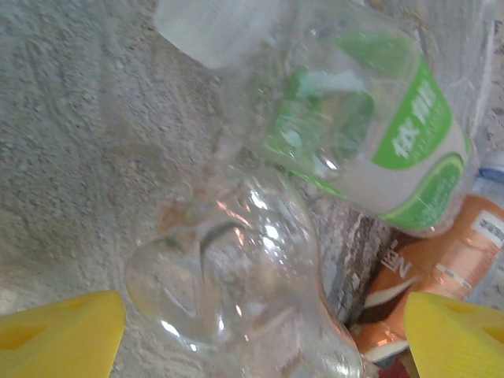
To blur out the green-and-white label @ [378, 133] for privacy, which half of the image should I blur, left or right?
right
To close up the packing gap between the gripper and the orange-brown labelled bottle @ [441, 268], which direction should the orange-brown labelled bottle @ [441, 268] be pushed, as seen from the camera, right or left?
left
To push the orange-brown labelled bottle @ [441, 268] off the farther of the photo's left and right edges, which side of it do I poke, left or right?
right
